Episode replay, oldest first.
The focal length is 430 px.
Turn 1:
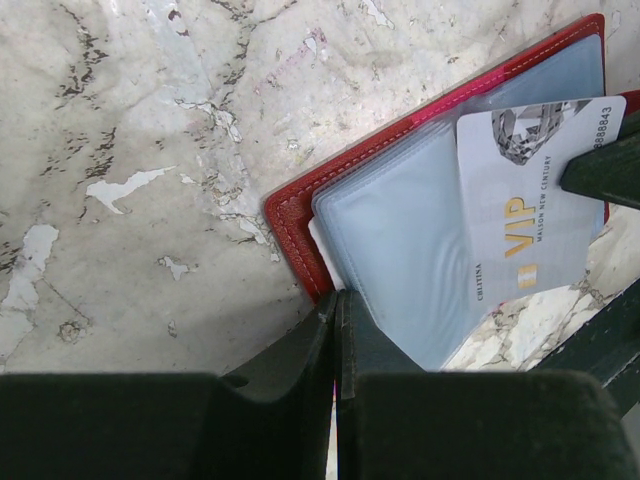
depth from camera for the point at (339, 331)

0.113m

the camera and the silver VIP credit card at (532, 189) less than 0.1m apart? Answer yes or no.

No

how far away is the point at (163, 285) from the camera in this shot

0.126m

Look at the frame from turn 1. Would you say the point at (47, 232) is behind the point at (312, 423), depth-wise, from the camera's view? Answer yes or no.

Yes

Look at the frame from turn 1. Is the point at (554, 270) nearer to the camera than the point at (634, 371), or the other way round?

The point at (554, 270)

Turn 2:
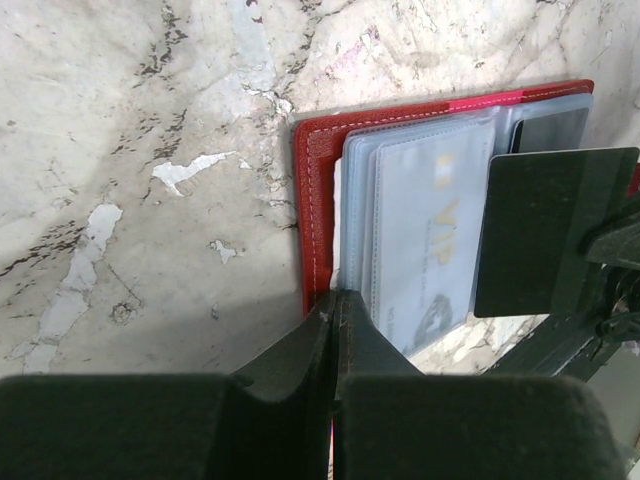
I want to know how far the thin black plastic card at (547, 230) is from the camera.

0.168m

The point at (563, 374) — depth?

0.319m

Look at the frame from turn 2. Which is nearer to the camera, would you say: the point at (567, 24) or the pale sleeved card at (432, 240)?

The pale sleeved card at (432, 240)

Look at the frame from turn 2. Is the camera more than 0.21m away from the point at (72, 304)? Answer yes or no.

No

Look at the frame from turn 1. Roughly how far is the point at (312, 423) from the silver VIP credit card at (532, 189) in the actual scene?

0.125m

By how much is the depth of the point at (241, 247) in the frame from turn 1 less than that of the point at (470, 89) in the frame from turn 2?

0.024m

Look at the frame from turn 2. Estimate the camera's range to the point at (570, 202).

0.161m

